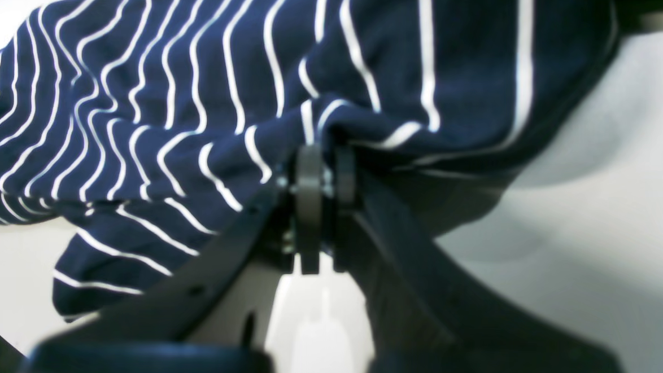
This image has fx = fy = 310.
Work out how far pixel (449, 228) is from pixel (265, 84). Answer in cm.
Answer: 11.7
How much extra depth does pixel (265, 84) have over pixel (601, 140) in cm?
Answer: 3.9
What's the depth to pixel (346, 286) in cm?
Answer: 15.8
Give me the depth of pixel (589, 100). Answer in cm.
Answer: 12.7
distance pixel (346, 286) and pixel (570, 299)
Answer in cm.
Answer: 9.3
